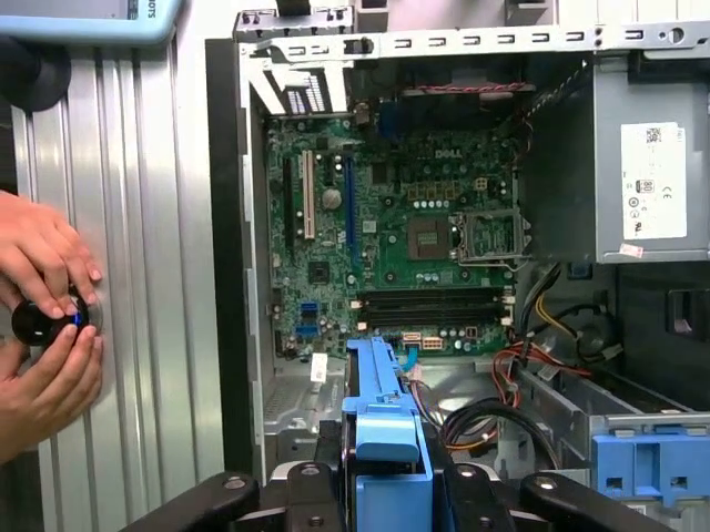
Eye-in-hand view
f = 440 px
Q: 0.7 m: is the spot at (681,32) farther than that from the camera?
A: No
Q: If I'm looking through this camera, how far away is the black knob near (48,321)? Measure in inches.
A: 16.7 in
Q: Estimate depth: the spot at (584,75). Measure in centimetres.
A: 30.5 cm
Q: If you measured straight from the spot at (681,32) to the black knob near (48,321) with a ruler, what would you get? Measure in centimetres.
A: 56.6 cm
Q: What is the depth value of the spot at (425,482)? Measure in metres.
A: 0.113 m
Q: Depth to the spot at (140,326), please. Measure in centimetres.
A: 46.9 cm
